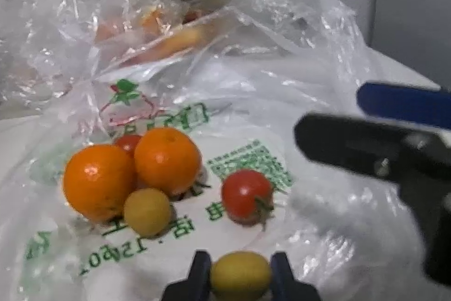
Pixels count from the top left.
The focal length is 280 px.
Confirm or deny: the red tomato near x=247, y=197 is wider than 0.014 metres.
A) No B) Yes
B
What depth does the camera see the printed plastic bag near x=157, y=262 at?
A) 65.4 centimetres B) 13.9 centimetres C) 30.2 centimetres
B
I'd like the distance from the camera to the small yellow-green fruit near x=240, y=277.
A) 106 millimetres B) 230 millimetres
A
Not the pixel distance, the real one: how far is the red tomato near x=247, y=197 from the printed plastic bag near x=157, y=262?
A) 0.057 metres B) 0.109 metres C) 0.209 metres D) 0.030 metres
A
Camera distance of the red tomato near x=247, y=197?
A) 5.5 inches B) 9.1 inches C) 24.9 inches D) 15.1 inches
A
